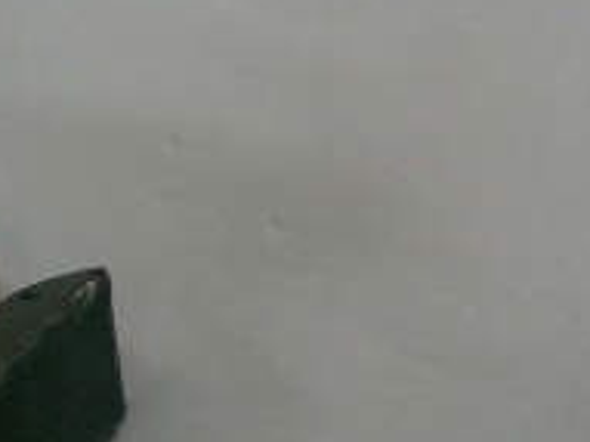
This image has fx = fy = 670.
Operator: How far do you reckon the surface at (341, 316) is from the surface at (477, 60)?
Robot: I get 2.4 in.
Operator: Could you estimate how far the surface at (165, 313) is from the camera?
Robot: Maybe 4.2 in.
Operator: I want the one farther from the camera, the surface at (29, 387) or the surface at (4, 180).
Robot: The surface at (4, 180) is further away.
Operator: Who is nearer to the camera, the surface at (341, 316) or the surface at (477, 60)?
Robot: The surface at (341, 316) is in front.
Operator: What is the distance between the camera and the surface at (223, 248)?
Robot: It's 4.4 in away.
